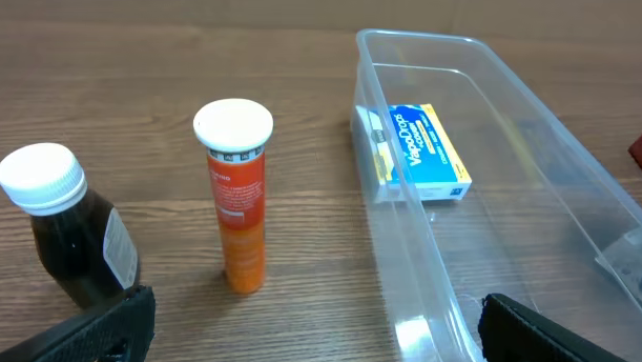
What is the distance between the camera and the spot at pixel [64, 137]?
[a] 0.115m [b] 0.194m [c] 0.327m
c
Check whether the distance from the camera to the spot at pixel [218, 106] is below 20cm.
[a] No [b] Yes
b
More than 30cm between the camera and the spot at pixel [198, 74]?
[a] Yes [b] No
a
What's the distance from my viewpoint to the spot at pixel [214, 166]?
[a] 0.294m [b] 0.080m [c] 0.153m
c
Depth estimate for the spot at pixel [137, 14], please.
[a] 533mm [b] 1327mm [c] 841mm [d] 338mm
a
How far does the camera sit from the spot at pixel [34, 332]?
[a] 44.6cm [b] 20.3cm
b
